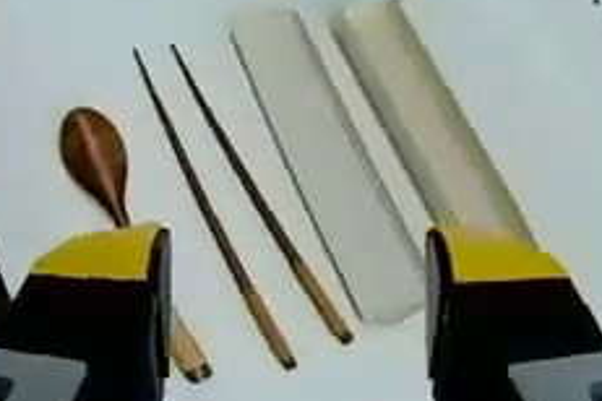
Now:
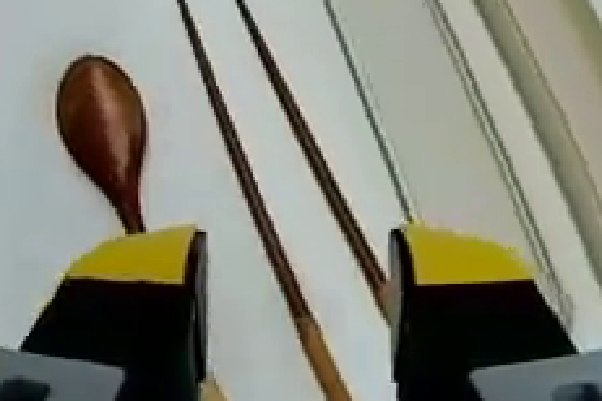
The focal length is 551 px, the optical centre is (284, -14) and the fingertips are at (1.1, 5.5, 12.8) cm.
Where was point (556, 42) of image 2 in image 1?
[414, 101]
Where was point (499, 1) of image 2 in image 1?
[370, 69]
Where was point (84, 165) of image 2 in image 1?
[85, 183]
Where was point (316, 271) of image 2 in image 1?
[253, 257]
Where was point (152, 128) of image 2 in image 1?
[129, 159]
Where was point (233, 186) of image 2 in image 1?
[190, 199]
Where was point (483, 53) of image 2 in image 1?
[361, 110]
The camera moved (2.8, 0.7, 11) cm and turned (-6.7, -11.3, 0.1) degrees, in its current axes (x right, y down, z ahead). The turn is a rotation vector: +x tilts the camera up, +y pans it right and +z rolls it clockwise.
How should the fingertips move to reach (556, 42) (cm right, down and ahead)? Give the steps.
In image 1: (414, 101)
Lens distortion: too large to triangulate
Depth by eye ≈ 25.7 cm
Right of the camera ≈ 13.9 cm
Down from the camera ≈ 2.9 cm
From the fingertips = (right, down, depth) - fingertips = (13.9, 2.9, 25.7) - (1.1, 5.5, 12.8) = (12.8, -2.6, 12.9) cm
Between the fingers? no
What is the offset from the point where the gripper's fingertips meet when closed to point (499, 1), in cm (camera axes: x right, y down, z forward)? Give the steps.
In image 1: (370, 69)
Lens distortion: too large to triangulate
Depth by eye ≈ 27.0 cm
Right of the camera ≈ 11.1 cm
Down from the camera ≈ 0.8 cm
From the fingertips = (right, down, depth) - fingertips = (11.1, 0.8, 27.0) - (1.1, 5.5, 12.8) = (10.0, -4.7, 14.2) cm
Between the fingers? no
